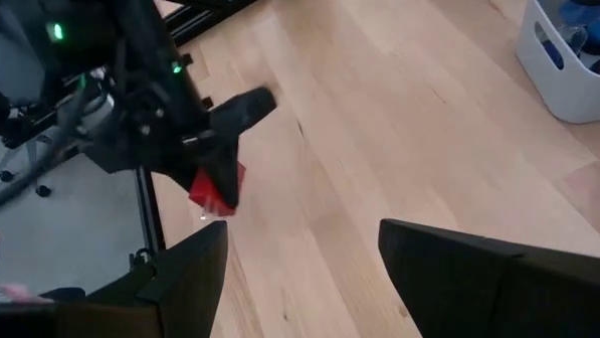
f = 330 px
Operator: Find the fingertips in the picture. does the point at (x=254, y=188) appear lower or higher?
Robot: higher
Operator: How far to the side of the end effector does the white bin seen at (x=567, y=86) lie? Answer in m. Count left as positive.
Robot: -0.26
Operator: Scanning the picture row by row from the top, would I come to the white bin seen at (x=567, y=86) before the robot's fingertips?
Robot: yes
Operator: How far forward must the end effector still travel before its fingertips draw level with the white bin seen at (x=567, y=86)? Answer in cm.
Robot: 22
